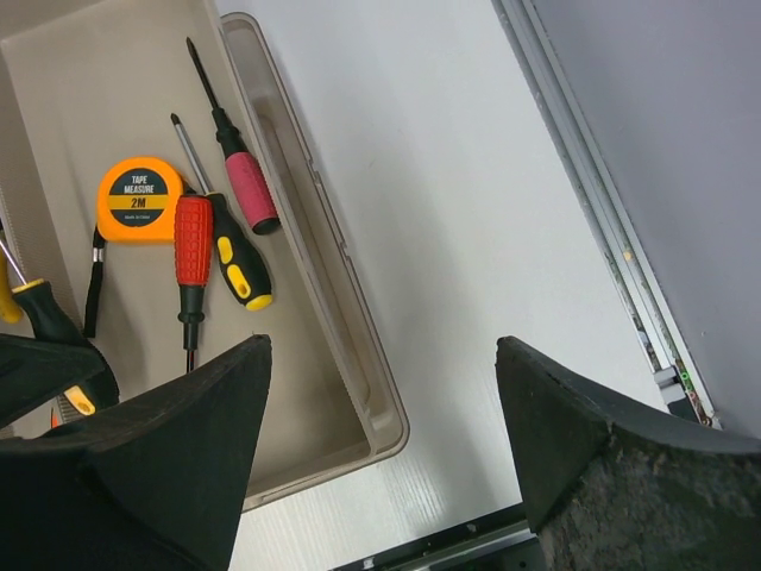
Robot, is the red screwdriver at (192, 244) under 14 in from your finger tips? yes
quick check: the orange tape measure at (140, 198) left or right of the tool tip Left, as far as I can tell.
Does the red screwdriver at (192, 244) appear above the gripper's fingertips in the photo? Yes.
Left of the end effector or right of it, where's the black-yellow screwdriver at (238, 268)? I'm going with left.
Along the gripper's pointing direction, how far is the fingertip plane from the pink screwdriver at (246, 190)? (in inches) 6.2 in from the fingertips.
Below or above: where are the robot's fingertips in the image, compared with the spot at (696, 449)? The robot's fingertips appear above the spot at (696, 449) in the image.
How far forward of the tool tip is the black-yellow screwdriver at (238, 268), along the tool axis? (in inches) It's 4.5 in.
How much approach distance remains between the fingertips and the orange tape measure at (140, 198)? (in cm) 15.7 cm or so.
